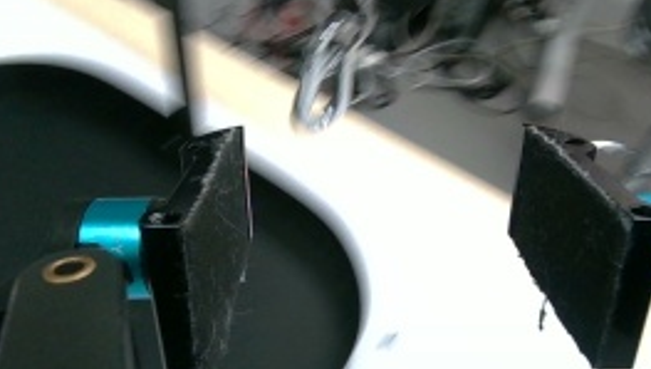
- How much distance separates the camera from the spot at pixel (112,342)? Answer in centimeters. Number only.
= 6.1
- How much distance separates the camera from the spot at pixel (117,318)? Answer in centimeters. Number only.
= 6.4
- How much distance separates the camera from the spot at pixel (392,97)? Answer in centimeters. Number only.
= 142.8
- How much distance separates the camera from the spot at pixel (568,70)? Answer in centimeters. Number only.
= 150.0
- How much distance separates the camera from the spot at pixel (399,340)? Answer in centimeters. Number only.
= 27.6
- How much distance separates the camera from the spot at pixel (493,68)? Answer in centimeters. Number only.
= 156.4
